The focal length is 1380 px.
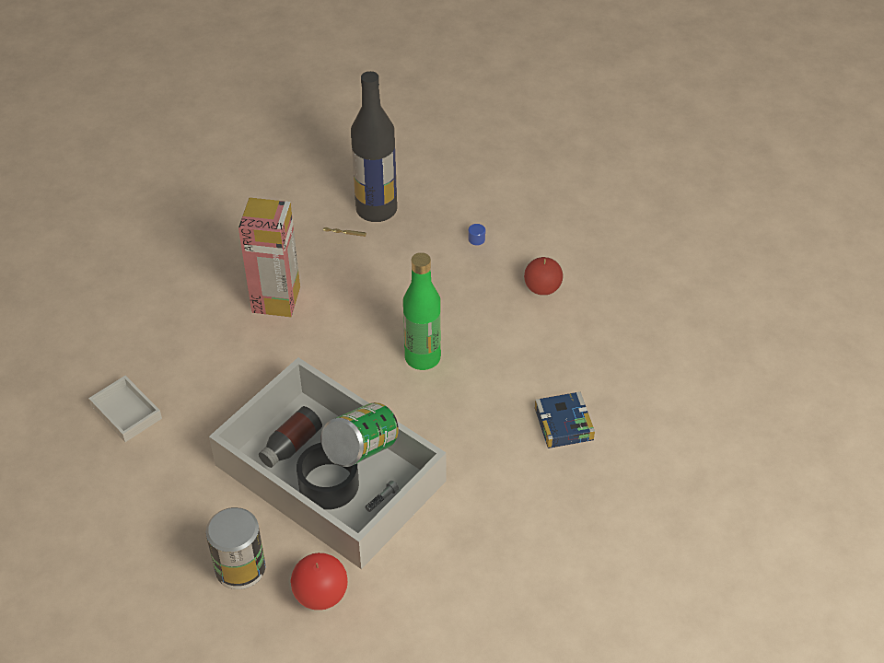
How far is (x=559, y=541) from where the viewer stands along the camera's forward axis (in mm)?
2050

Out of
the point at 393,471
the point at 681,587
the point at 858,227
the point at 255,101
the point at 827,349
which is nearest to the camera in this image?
the point at 681,587

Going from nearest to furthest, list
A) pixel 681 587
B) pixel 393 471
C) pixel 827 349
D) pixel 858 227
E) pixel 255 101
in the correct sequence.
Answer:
pixel 681 587 → pixel 393 471 → pixel 827 349 → pixel 858 227 → pixel 255 101

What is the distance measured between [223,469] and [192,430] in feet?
0.32

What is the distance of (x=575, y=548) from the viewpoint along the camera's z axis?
6.703ft

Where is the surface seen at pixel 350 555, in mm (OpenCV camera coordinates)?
(-134, 328, 2015)

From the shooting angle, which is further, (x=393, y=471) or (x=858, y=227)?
(x=858, y=227)

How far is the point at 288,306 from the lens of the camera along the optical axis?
7.619 feet

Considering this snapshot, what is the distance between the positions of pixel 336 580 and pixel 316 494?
16.8 cm

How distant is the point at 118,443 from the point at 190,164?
2.139 ft

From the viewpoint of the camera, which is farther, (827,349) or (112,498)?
(827,349)

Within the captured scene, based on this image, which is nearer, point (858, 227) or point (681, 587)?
point (681, 587)

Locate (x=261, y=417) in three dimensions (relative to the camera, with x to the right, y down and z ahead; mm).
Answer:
(-285, 135, 2165)

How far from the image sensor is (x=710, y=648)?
1935 mm

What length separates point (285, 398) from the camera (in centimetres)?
220.0

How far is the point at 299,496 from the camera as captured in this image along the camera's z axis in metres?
2.01

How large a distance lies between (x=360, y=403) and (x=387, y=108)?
79.7cm

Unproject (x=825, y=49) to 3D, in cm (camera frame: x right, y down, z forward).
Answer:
(78.7, -57.9, 282.4)

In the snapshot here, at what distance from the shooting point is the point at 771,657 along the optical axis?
75.85 inches

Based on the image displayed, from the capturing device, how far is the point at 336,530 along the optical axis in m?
1.99

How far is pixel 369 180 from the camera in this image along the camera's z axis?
241.9cm

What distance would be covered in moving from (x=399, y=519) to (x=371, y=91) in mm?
728

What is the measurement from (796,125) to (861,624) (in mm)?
1085
